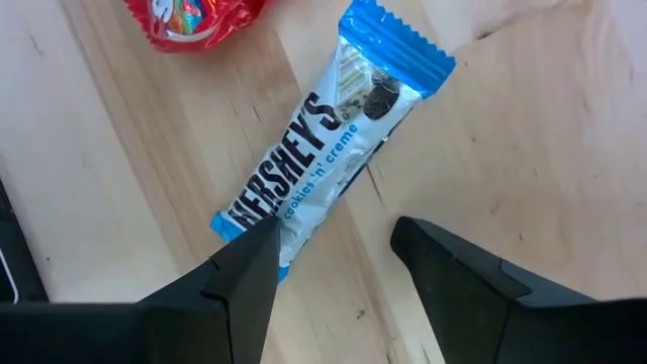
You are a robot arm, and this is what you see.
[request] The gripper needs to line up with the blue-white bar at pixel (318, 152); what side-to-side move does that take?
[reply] left: 1.1 cm
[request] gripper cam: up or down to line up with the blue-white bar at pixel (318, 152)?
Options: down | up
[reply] up
